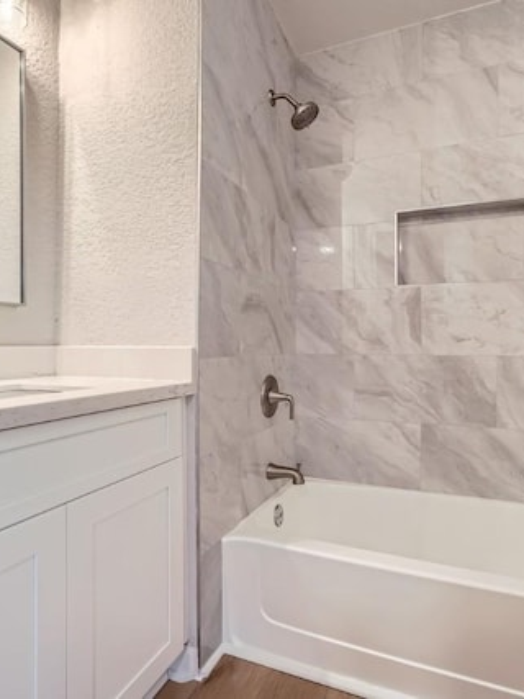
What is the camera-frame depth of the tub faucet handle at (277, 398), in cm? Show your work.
Edges: (271, 374), (271, 418)
True size across the view ≈ 18.9 cm
Apparent size = 418 - 374 = 44 px
Focal length ≈ 420 px
Depth = focal length * true size / apparent size = 420 * 18.9 / 44 = 180.4 cm
